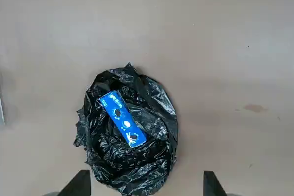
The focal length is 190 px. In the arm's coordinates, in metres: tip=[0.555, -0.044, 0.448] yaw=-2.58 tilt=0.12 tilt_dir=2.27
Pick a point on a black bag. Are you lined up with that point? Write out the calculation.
Black bag: at (128, 144)
Going straight down, the gripper lands at: (155, 94)
Gap right in the picture ≈ -0.082 m
Gap up in the picture ≈ -0.146 m
Picture right, in the arm's axes = (cos(yaw), sin(yaw)) = (cos(-2.58), sin(-2.58)) = (-0.846, -0.533)
Picture up, in the arm's axes = (-sin(yaw), cos(yaw)) = (0.533, -0.846)
Move = gap right · picture right + gap up · picture up = -0.082 · (-0.846, -0.533) + (-0.146) · (0.533, -0.846) = (-0.008, 0.167) m
Target = tip + move = (0.555, -0.044) + (-0.008, 0.167) = (0.547, 0.123) m
Length of the move = √((-0.008)² + 0.167²) = 0.167 m
Lined up (within 0.02 m)? 0.167 ≥ 0.02, so no
